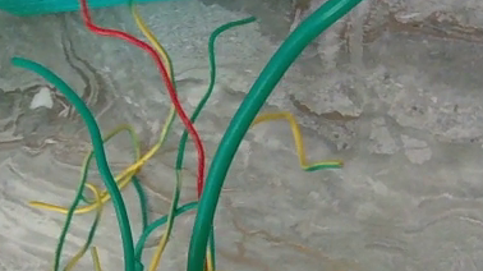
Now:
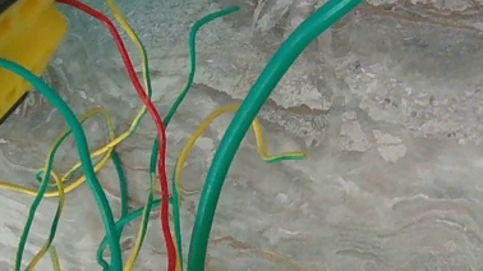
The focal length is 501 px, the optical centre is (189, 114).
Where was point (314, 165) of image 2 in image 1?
[345, 166]
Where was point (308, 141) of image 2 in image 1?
[339, 144]
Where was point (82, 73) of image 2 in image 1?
[128, 80]
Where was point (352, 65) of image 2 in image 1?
[381, 76]
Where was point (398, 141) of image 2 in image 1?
[424, 145]
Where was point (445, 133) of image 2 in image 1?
[468, 138]
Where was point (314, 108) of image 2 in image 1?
[346, 114]
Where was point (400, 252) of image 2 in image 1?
[425, 247]
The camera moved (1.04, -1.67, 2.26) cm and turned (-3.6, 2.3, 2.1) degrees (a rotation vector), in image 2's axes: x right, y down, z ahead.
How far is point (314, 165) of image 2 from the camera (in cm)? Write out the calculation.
Match in image 1: (345, 166)
Lens distortion: small
With the camera's turn undone = (345, 166) rotated by (3.6, -2.3, -2.1) degrees = (324, 129)
Parallax in y = 129 - 165 = -36 px
Pixels from centre = 129 - 114 = 15 px
Depth = (focal length × move down - pixels from centre × move ahead) / parallax = (501 × (-1.67) - 15 × 2.26) / (-36) = (-836.67 - 33.9) / (-36) = -870.57 / (-36) = 24.2 cm
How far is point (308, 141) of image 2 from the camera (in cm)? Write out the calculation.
Match in image 1: (339, 144)
Lens distortion: small
With the camera's turn undone = (339, 144) rotated by (3.6, -2.3, -2.1) degrees = (318, 107)
Parallax in y = 107 - 141 = -34 px
Pixels from centre = 107 - 114 = -7 px
Depth = (focal length × move down - pixels from centre × move ahead) / parallax = (501 × (-1.67) - (-7) × 2.26) / (-34) = (-836.67 - (-15.82)) / (-34) = -820.85 / (-34) = 24.1 cm
